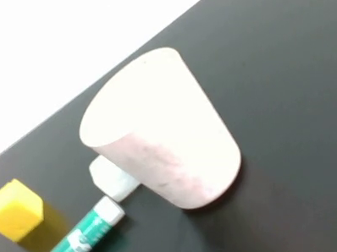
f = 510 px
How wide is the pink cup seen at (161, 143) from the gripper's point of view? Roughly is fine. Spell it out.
Sixty millimetres
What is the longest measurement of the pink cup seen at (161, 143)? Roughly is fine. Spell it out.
Ninety-six millimetres
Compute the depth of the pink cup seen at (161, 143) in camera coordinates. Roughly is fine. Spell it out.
Two hundred fifty-four millimetres
